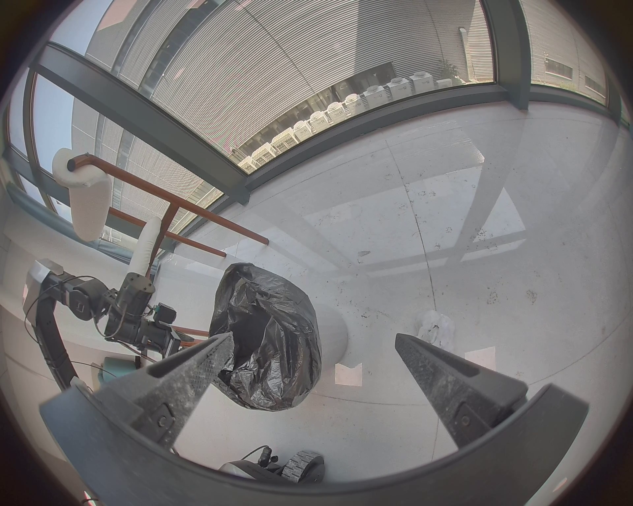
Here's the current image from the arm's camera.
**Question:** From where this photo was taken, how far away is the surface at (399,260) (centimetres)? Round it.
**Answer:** 42 centimetres

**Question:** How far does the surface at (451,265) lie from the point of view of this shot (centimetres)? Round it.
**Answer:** 35 centimetres

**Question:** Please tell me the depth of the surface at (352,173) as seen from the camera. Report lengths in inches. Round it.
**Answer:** 24 inches

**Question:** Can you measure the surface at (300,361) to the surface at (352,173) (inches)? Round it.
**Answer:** 25 inches

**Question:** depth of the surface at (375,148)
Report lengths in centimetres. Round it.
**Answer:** 60 centimetres

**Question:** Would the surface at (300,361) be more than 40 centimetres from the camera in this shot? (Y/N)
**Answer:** N

